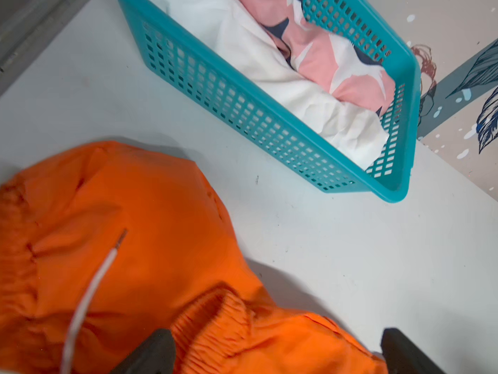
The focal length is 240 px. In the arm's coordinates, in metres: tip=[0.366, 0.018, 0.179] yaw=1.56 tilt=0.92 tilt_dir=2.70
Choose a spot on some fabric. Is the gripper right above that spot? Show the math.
Fabric: at (268, 362)
Where the gripper would land: (208, 315)
Error right in the picture: about 0.059 m
Error up in the picture: about -0.039 m
Picture right, in the arm's axes = (cos(yaw), sin(yaw)) = (cos(1.56), sin(1.56)) = (0.011, 1.000)
Picture up, in the arm's axes = (-sin(yaw), cos(yaw)) = (-1.000, 0.011)
Move = error right * picture right + error up * picture up = 0.059 * (0.011, 1.000) + (-0.039) * (-1.000, 0.011) = (0.040, 0.059) m
New position = tip + move = (0.366, 0.018) + (0.040, 0.059) = (0.406, 0.077) m
Length of the move = sqrt(0.040^2 + 0.059^2) = 0.071 m
Lined up (within 0.02 m)? 0.071 >= 0.02, so no
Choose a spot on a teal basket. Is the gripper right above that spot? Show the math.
Teal basket: at (184, 62)
Where the gripper would land: (208, 315)
Error right in the picture: about -0.050 m
Error up in the picture: about 0.207 m
Picture right, in the arm's axes = (cos(yaw), sin(yaw)) = (cos(1.56), sin(1.56)) = (0.011, 1.000)
Picture up, in the arm's axes = (-sin(yaw), cos(yaw)) = (-1.000, 0.011)
Move = error right * picture right + error up * picture up = -0.050 * (0.011, 1.000) + 0.207 * (-1.000, 0.011) = (-0.208, -0.048) m
New position = tip + move = (0.366, 0.018) + (-0.208, -0.048) = (0.158, -0.030) m
Length of the move = sqrt((-0.208)^2 + (-0.048)^2) = 0.213 m
Lined up (within 0.02 m)? 0.213 >= 0.02, so no
